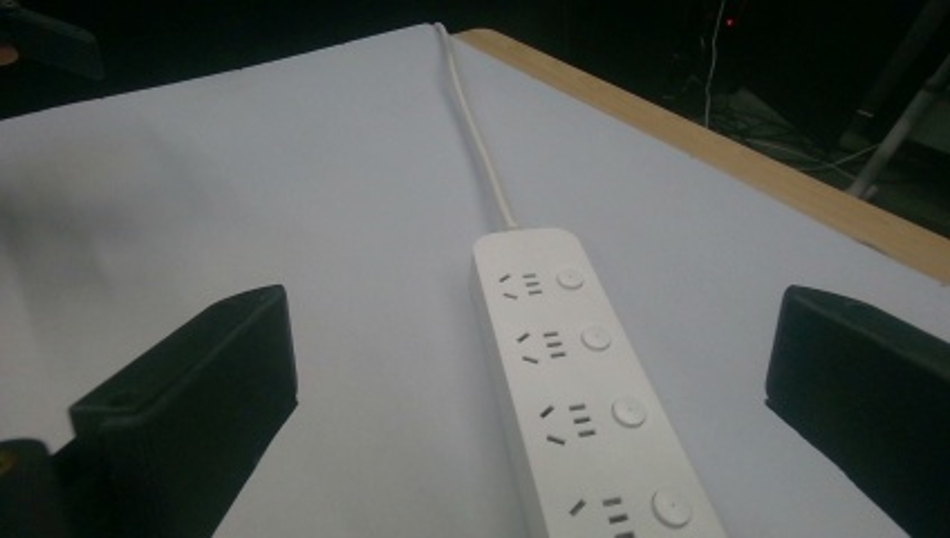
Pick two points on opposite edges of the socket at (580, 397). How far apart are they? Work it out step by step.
Physical size ≈ 7.3 cm
Edge pixels: (506, 435), (642, 367)
Size in pixels = √((642 - 506)² + (435 - 367)²) = 152 px
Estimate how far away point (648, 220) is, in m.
0.367
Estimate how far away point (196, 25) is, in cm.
53.7
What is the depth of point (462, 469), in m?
0.228
